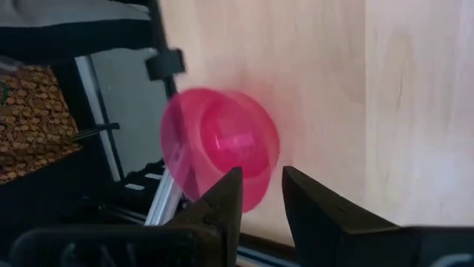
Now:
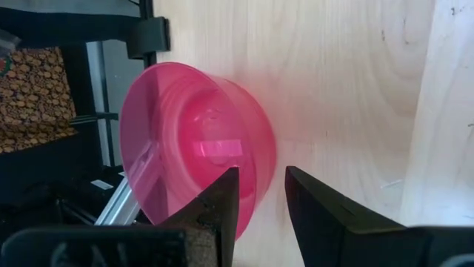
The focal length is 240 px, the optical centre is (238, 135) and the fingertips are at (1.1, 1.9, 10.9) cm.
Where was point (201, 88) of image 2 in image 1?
[215, 100]
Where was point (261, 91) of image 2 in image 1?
[261, 95]
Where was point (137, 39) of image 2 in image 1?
[157, 67]
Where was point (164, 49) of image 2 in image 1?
[180, 71]
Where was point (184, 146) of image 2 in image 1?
[206, 144]
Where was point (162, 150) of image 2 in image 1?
[190, 150]
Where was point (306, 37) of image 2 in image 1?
[288, 46]
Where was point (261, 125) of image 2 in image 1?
[265, 121]
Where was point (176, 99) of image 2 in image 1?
[196, 111]
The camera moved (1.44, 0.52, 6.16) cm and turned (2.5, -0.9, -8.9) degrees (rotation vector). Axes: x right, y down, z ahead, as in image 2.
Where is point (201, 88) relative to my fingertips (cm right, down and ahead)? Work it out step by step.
In image 1: (215, 100)
Lens distortion: small
Corrected for the turn = (215, 100) rotated by (-2.5, 0.9, 8.9) degrees = (224, 108)
Shift in x = 224 - 201 = 23 px
Pixels from centre = 224 - 238 = -14 px
Depth = (focal length * move right - pixels from centre * move ahead) / shift = (240 * 1.44 - (-14) * 6.16) / 23 = (345.6 - (-86.24)) / 23 = 431.84 / 23 = 18.8 cm
Right of the camera = (x - centre x) * depth / focal length = (201 - 238) * 18.8 / 240 = -2.9 cm
Down from the camera = (y - centre y) * depth / focal length = (88 - 135) * 18.8 / 240 = -3.7 cm
Offset = (right, down, depth) - fingertips = (-2.9, -3.7, 18.8) - (1.1, 1.9, 10.9) = (-4.0, -5.6, 7.9) cm
If I closed now, would that point be between the fingertips? no
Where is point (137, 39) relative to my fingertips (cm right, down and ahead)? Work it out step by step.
In image 1: (157, 67)
Lens distortion: small
Corrected for the turn = (157, 67) rotated by (-2.5, 0.9, 8.9) degrees = (173, 67)
Shift in x = 173 - 137 = 36 px
Pixels from centre = 173 - 238 = -65 px
Depth = (focal length * move right - pixels from centre * move ahead) / shift = (240 * 1.44 - (-65) * 6.16) / 36 = (345.6 - (-400.4)) / 36 = 746 / 36 = 20.7 cm
Right of the camera = (x - centre x) * depth / focal length = (137 - 238) * 20.7 / 240 = -8.7 cm
Down from the camera = (y - centre y) * depth / focal length = (39 - 135) * 20.7 / 240 = -8.3 cm
Offset = (right, down, depth) - fingertips = (-8.7, -8.3, 20.7) - (1.1, 1.9, 10.9) = (-9.8, -10.2, 9.8) cm
If I closed now, would that point be between the fingertips? no
